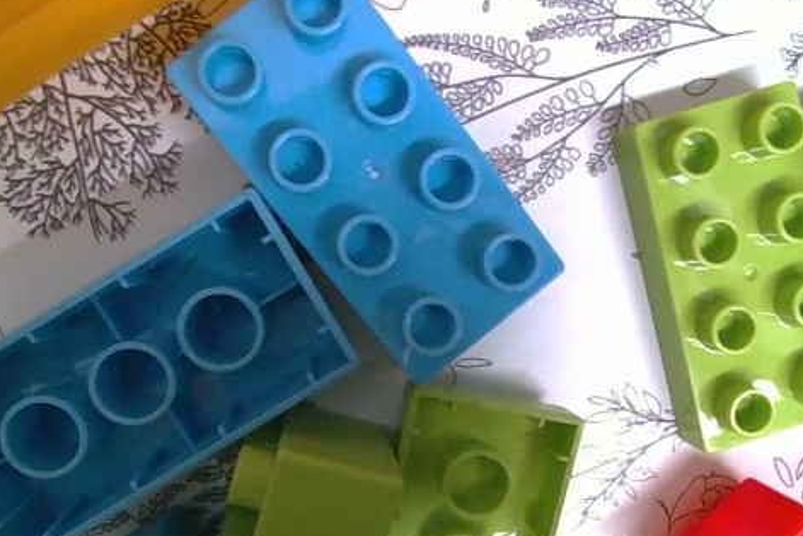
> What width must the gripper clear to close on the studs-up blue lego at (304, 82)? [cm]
3.1 cm.
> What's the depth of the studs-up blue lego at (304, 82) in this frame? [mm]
101 mm.
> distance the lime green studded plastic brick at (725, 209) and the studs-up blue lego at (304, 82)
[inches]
3.1 in.
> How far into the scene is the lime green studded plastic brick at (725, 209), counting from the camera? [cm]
12.0 cm.
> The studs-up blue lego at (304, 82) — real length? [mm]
62 mm.
